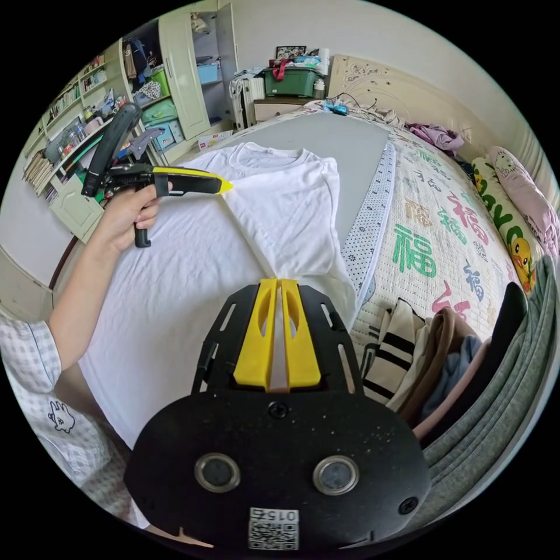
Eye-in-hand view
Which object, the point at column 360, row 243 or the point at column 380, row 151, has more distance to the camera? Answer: point at column 380, row 151
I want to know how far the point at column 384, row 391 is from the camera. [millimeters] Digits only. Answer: 144
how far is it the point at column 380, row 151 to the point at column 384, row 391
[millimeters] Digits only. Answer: 727
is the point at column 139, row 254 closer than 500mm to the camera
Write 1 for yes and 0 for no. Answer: 1
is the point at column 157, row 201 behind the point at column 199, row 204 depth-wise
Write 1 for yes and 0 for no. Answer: 0
